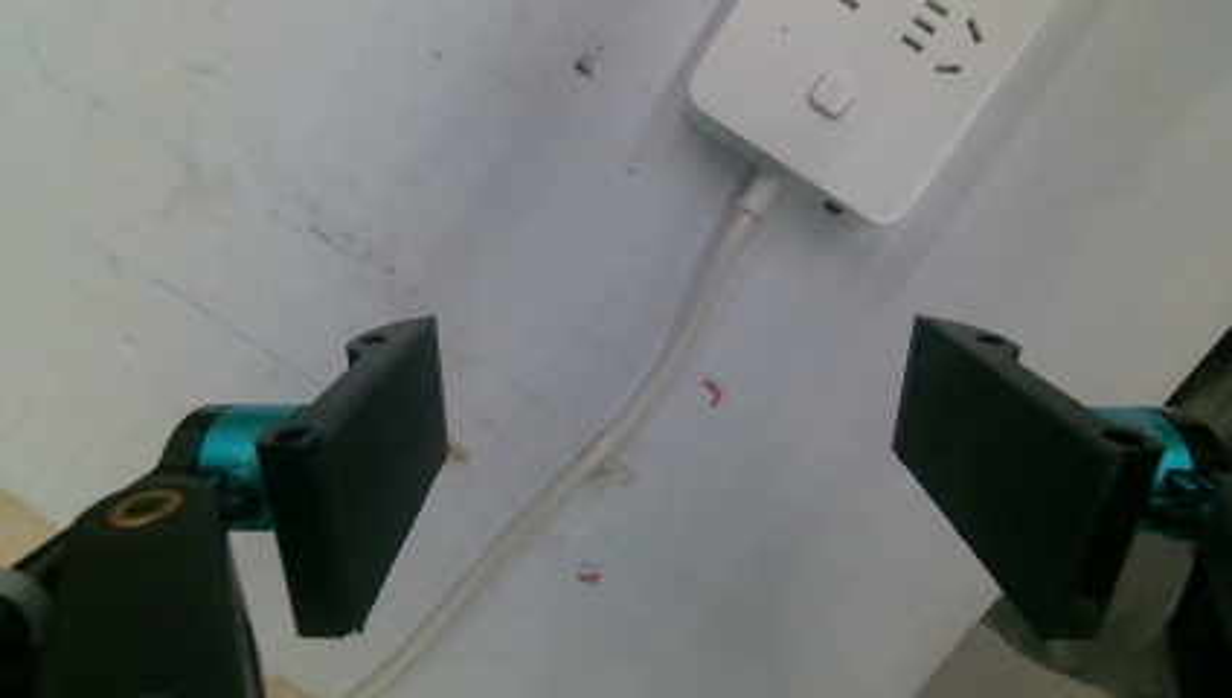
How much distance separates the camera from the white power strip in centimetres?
20.6 cm
